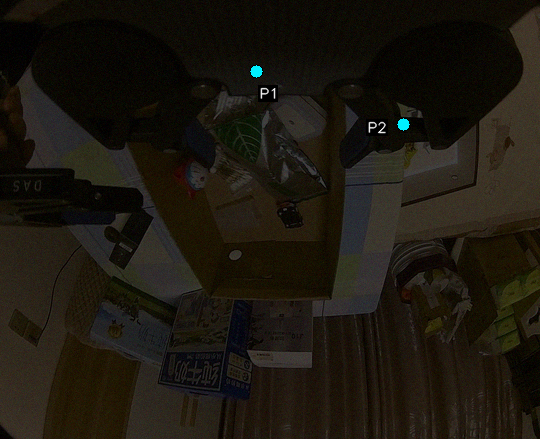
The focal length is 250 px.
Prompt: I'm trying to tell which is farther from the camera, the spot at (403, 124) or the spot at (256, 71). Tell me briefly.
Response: Looks like the spot at (403, 124).

